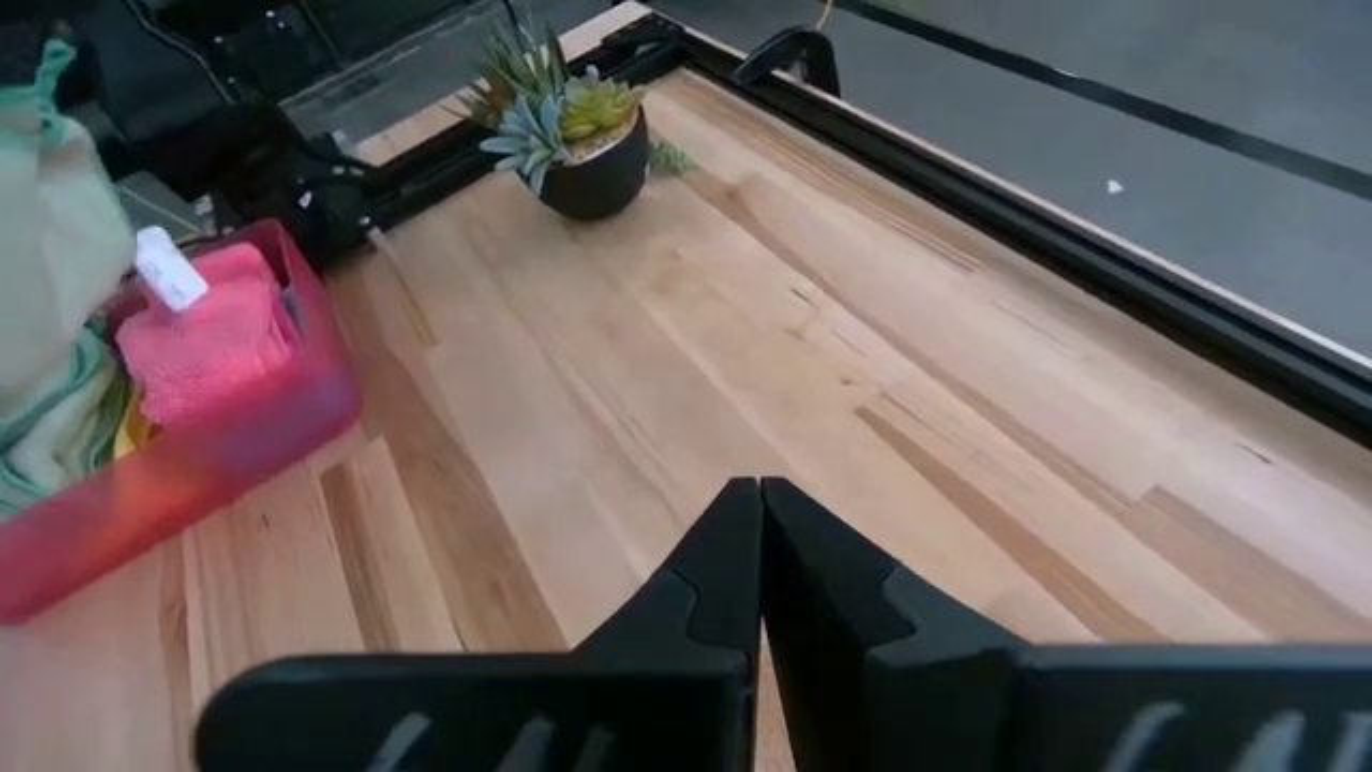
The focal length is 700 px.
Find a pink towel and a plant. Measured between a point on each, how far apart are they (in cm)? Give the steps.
Pink towel: pixel (206, 350), depth ≈ 41.1 cm
Plant: pixel (526, 140), depth ≈ 44.8 cm
Difference in the image plane ≈ 22.9 cm
Depth difference = 44.8 − 41.1 = 3.7 cm
Total distance = √(difference in the image plane² + depth difference²) = √(22.9² + 3.7²) = 23.2 cm
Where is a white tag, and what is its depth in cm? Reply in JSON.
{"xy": [179, 286], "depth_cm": 43.7}
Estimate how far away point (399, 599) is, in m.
0.356
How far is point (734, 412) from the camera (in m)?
0.379
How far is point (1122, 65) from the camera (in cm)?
200.8
